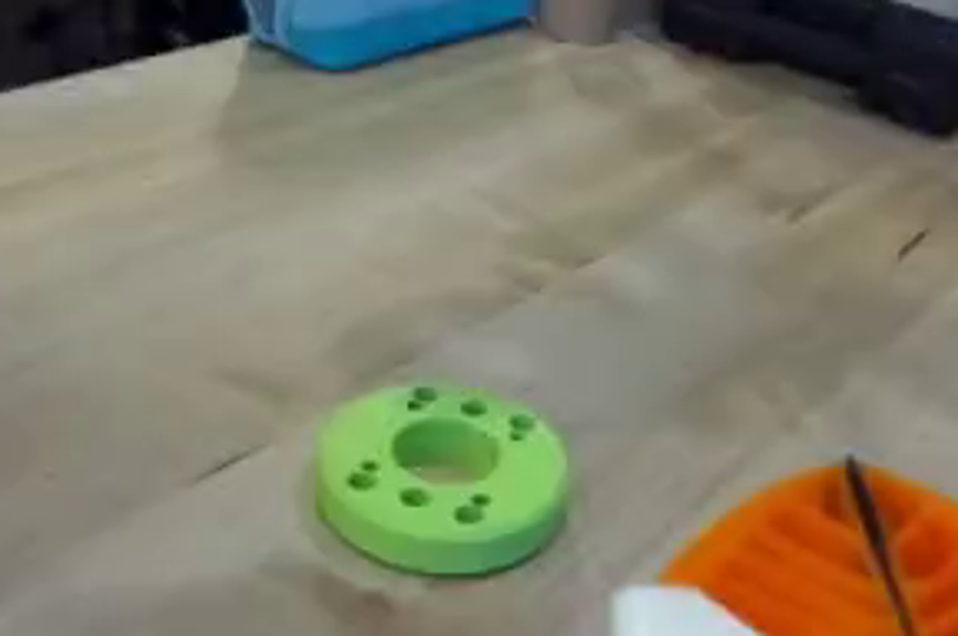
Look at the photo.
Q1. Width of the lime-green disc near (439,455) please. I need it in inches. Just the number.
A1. 3.4

